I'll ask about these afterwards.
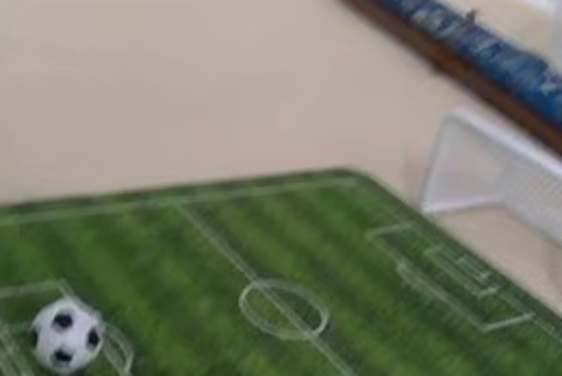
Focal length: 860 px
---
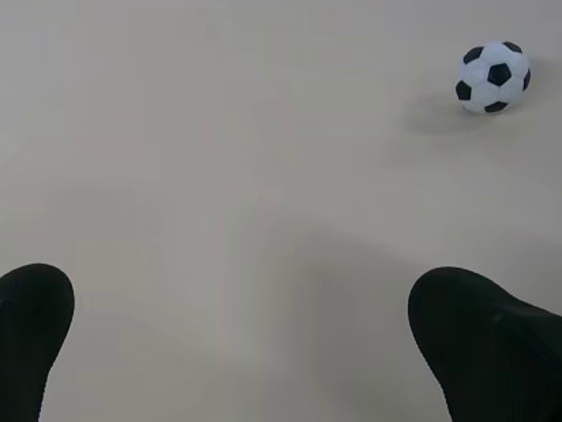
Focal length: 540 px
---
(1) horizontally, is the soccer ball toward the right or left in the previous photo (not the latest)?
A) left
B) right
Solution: A
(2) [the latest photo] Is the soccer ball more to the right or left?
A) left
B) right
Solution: B
